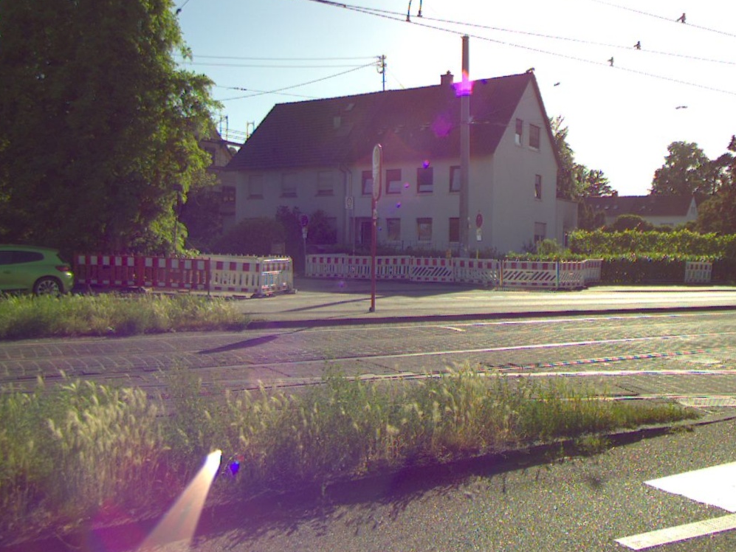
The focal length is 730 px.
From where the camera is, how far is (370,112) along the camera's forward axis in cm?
4593

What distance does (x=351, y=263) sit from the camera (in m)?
33.0

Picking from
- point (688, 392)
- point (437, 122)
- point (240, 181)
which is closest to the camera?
point (688, 392)

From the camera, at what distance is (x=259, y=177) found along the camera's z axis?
48.0 meters

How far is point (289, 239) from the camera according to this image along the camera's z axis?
145 feet

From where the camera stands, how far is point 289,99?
51840 mm

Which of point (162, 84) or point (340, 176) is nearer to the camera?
point (162, 84)

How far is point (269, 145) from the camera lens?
4802cm

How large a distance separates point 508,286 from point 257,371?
58.8 ft

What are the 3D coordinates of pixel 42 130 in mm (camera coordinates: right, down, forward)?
(-10518, -4506, 23275)

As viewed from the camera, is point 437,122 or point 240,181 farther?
point 240,181

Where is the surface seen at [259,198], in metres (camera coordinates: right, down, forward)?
(-7.21, -4.94, 47.98)

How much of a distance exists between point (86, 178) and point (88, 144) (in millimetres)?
1458

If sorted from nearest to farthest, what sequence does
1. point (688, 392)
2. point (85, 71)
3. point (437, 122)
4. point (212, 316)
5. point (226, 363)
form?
1. point (688, 392)
2. point (226, 363)
3. point (212, 316)
4. point (85, 71)
5. point (437, 122)

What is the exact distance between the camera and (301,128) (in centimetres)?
4811

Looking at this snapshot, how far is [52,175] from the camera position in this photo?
22.8m

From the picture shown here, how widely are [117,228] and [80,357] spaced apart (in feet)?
49.1

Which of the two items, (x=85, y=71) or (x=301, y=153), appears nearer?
(x=85, y=71)

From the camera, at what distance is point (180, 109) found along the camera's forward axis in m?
23.3

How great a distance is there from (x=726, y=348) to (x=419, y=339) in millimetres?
4419

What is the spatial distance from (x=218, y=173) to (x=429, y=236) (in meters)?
25.0

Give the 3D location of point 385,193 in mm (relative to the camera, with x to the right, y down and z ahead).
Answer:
(1041, -4620, 42123)

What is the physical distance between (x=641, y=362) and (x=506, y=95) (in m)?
33.5
